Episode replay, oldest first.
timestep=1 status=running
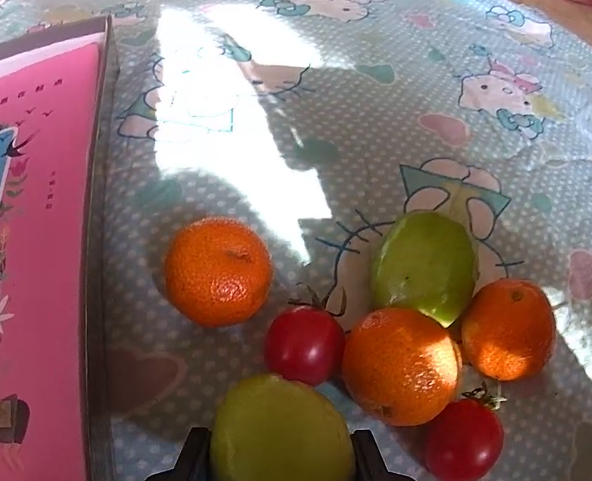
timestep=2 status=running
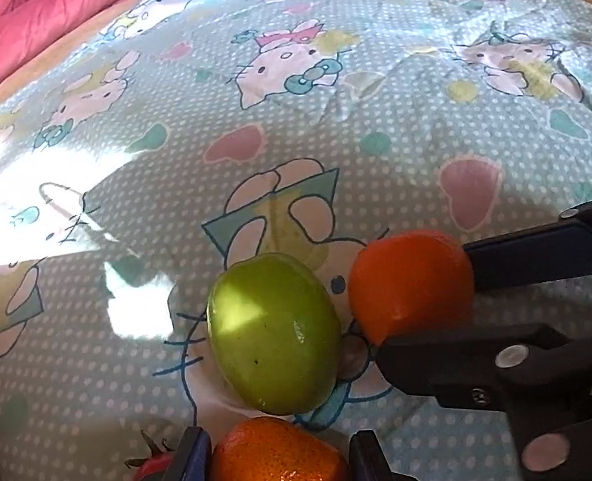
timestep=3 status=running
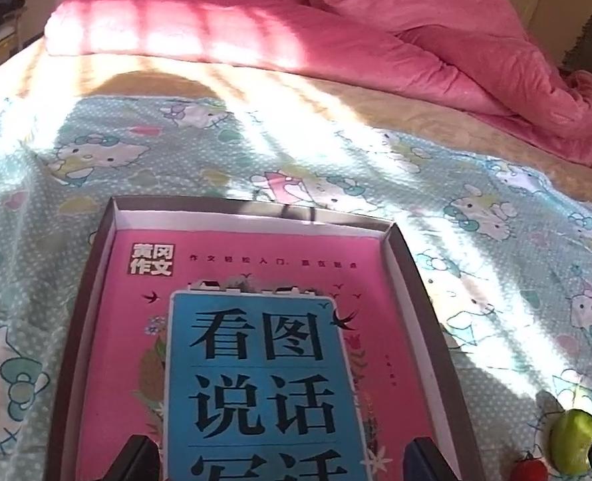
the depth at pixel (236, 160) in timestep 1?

~19.4 cm

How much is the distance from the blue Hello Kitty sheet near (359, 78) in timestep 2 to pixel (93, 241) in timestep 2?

~17.3 cm

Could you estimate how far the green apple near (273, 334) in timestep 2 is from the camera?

~11.4 cm

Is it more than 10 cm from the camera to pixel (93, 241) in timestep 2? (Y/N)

Y

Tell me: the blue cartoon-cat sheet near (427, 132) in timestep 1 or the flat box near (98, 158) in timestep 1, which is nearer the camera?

The flat box

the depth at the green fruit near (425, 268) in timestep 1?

~14.6 cm

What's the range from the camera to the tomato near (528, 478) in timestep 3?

~20.6 cm

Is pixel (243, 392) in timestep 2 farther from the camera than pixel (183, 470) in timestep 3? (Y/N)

N

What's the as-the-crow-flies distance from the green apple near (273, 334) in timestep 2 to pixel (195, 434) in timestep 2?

~3.6 cm

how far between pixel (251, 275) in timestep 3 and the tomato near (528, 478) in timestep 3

~24.0 cm

